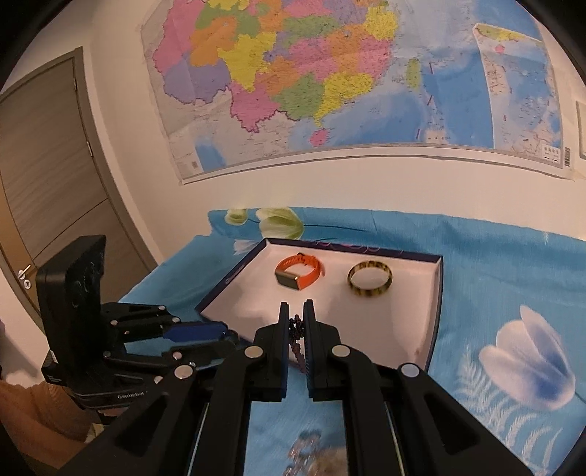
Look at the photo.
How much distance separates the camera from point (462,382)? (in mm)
141 mm
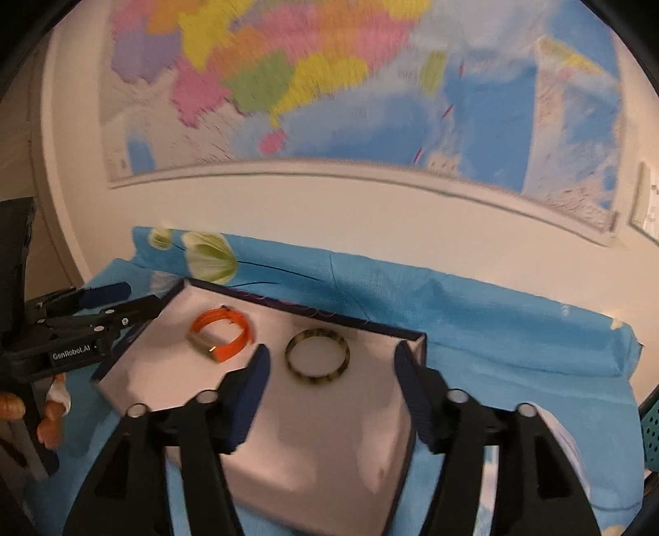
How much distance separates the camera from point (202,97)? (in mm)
231 mm
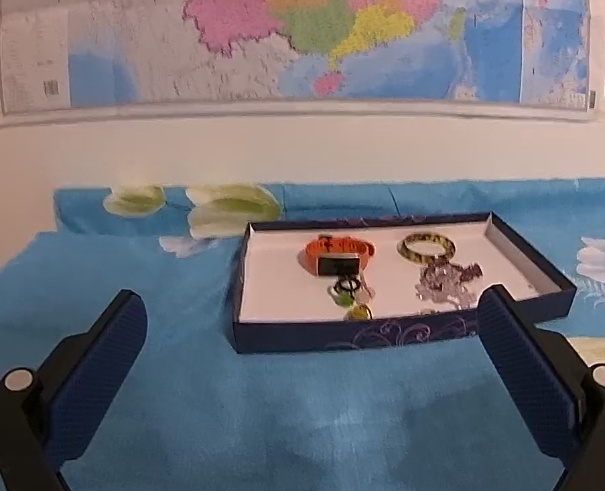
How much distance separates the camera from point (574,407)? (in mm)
62 mm
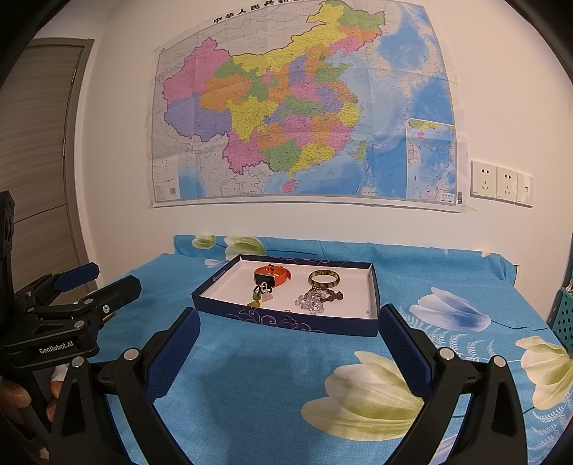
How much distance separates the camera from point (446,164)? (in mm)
381 mm
